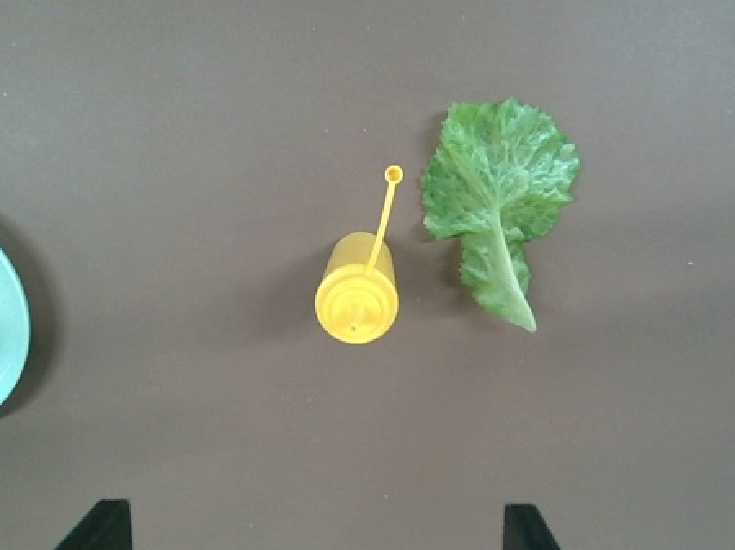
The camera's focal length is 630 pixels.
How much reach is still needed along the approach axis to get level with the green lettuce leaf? Something like 0.316 m.
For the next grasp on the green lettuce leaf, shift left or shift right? Right!
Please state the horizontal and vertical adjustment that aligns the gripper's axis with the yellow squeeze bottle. It needs 0.007 m right and 0.030 m up.
